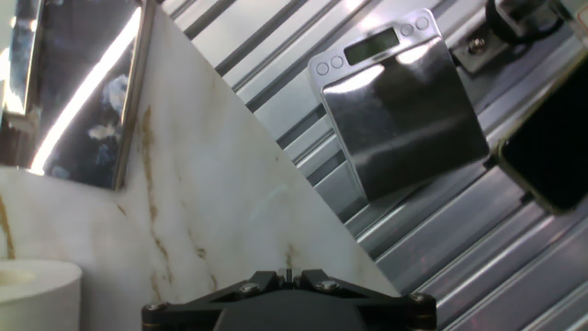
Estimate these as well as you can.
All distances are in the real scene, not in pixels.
measured distance pixel [63, 193] to pixel [306, 31] - 0.247 meters.
depth reading for pixel [235, 99] - 0.346 meters.
pixel [556, 256] depth - 0.333 meters.
viewer distance to pixel [493, 187] - 0.336 meters.
sensor-to-pixel [306, 31] distance - 0.343 meters.
measured distance pixel [540, 292] to pixel [493, 187] - 0.092 meters.
estimated depth of pixel [540, 292] - 0.334 meters.
